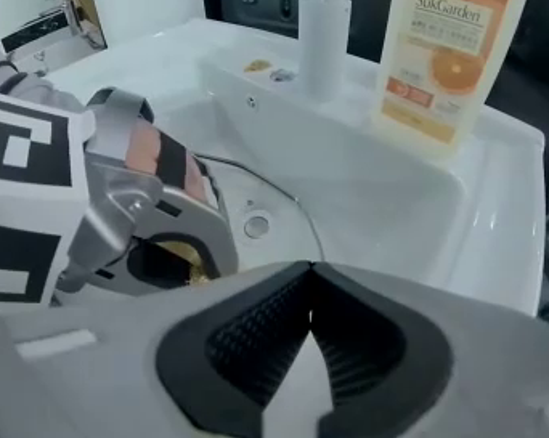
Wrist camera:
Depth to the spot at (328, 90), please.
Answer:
Roughly 24.4 cm.
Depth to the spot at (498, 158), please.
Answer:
Roughly 17.4 cm.
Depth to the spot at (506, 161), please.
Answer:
Roughly 16.9 cm.
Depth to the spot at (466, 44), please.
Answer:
Roughly 10.3 cm.
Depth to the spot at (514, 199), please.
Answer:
Roughly 14.4 cm.
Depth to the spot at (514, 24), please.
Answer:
Roughly 7.3 cm.
